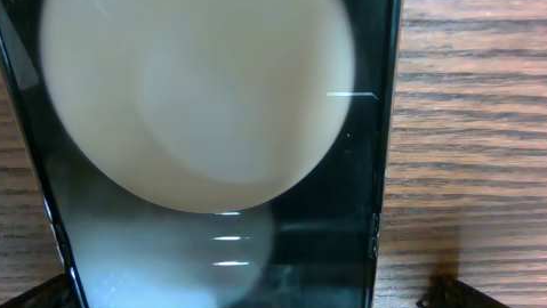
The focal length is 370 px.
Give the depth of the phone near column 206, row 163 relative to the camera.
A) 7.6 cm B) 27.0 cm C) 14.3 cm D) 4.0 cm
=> A)
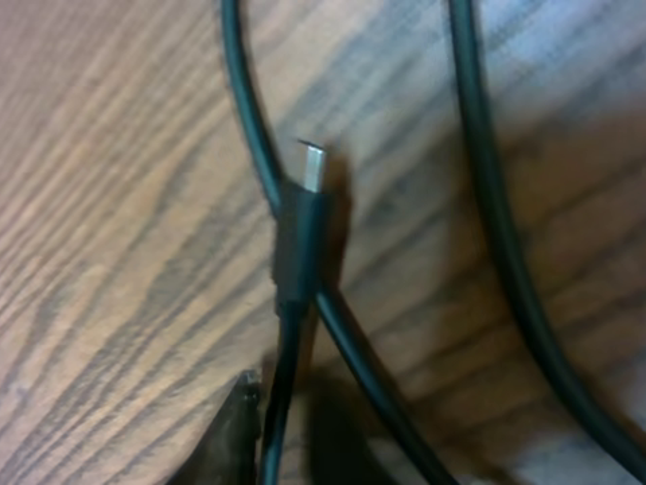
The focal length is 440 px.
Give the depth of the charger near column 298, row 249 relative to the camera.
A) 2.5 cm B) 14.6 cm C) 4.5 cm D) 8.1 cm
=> D)
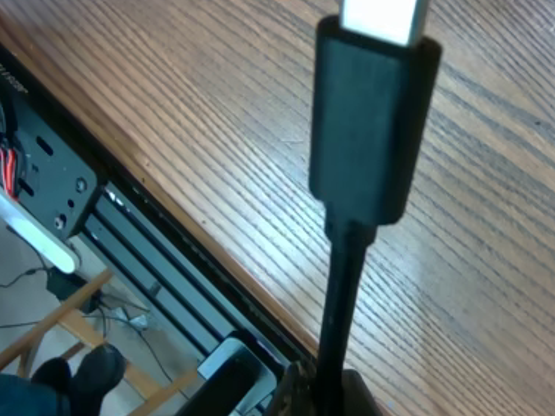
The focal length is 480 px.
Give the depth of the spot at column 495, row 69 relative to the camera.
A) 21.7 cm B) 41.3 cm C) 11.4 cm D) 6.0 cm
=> A)
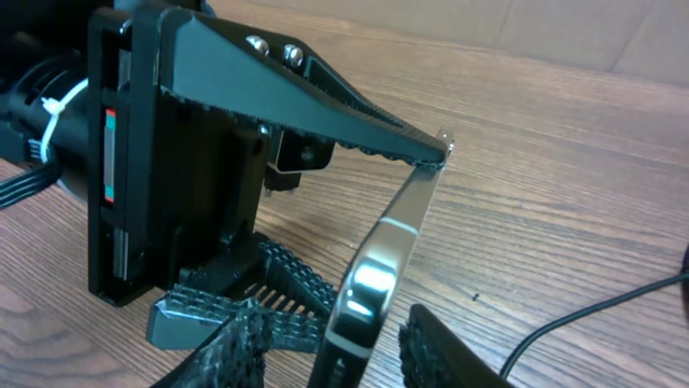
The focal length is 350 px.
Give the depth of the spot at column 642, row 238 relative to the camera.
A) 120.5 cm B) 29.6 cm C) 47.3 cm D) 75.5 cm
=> B)
